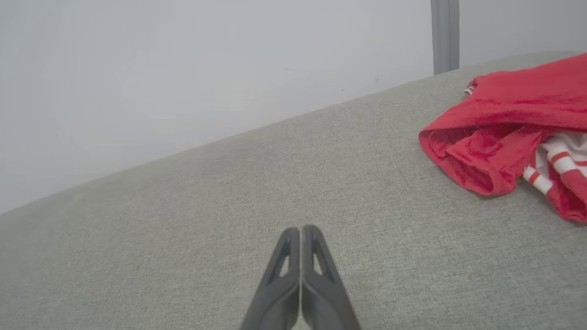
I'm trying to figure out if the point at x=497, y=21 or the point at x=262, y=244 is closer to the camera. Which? The point at x=262, y=244
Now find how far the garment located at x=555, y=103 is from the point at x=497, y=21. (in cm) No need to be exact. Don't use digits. Forty-eight centimetres
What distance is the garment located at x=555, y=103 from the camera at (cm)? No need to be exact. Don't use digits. Nineteen centimetres
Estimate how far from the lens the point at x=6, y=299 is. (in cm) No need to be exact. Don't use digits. Twenty-eight centimetres
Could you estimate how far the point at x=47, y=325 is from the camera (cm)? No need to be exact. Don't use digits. Twenty-four centimetres
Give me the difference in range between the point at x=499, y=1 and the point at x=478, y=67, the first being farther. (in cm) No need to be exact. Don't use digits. Fourteen centimetres
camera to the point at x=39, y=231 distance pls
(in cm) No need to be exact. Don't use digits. Thirty-nine centimetres
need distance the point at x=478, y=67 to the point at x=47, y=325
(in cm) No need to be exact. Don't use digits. Fifty-five centimetres
